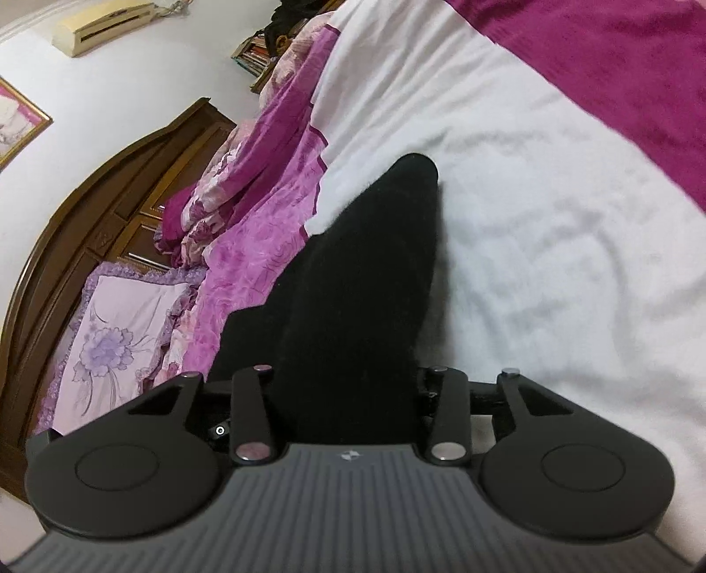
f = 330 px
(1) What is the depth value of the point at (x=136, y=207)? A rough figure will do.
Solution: 47 in from the camera.
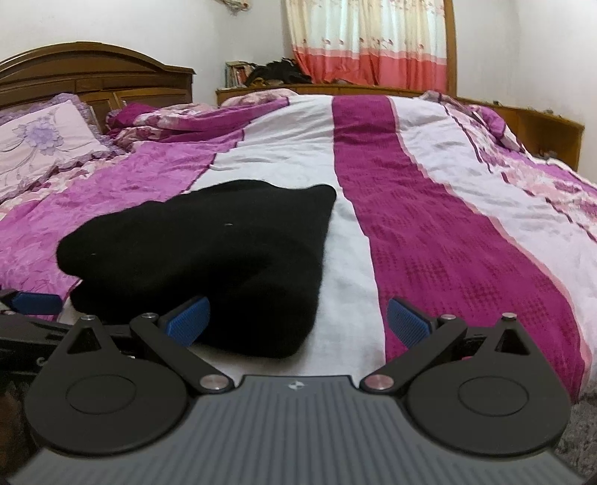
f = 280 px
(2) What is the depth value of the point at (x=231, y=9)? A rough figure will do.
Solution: 95 in from the camera.
